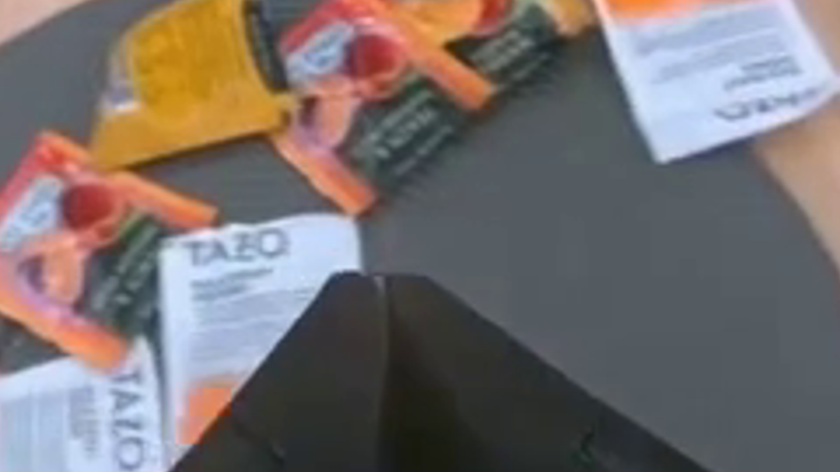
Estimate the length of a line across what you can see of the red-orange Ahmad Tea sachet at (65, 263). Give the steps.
True span: about 6.1 cm
Edges: (31, 328), (113, 173)
Apparent span = sqrt((113 - 31)^2 + (328 - 173)^2) = 175 px
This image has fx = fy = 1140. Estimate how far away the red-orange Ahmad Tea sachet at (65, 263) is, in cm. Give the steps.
Distance = focal length * true span / apparent span = 1140 * 6.1 / 175 = 39.7 cm
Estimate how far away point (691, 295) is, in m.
0.337
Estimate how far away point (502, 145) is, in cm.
37.7
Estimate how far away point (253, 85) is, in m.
0.400
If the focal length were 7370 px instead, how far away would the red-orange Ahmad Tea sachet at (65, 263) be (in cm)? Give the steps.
Distance = focal length * true span / apparent span = 7370 * 6.1 / 175 = 256.9 cm
